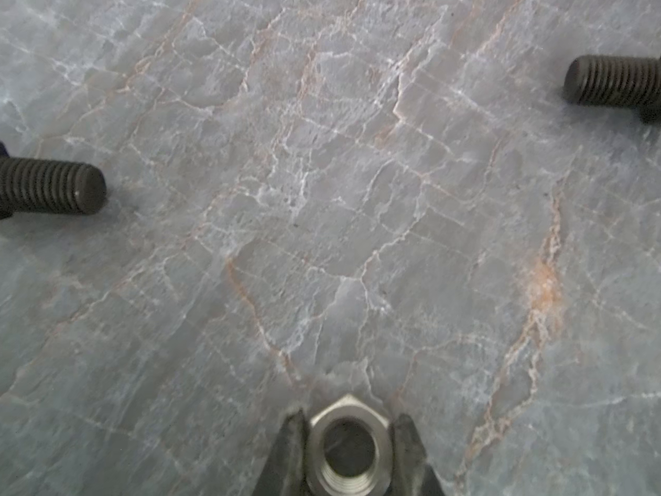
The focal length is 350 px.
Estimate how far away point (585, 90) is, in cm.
12.2
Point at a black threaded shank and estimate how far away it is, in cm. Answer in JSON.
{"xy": [31, 185], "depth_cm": 10.3}
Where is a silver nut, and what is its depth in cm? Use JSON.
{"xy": [349, 495], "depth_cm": 9.1}
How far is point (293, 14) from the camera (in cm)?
14.2
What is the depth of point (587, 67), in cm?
11.9
